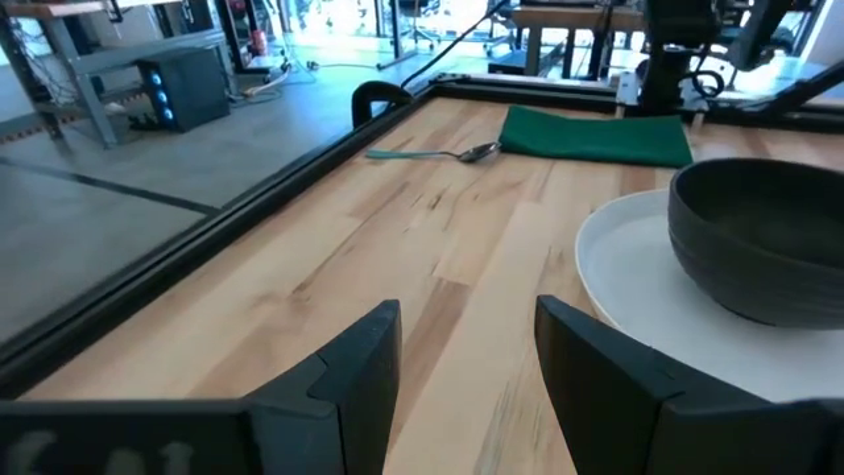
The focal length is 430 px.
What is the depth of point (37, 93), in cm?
306.4
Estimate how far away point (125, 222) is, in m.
2.122
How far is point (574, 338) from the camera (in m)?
0.083
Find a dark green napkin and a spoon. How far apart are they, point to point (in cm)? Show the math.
Dark green napkin: pixel (594, 136), depth ≈ 55.9 cm
Spoon: pixel (442, 153), depth ≈ 54.8 cm
Difference across the image ≈ 20.1 cm
Depth difference = 55.9 − 54.8 = 1.1 cm
Distance = √(difference across the image² + depth difference²) = √(20.1² + 1.1²) = 20.1 cm
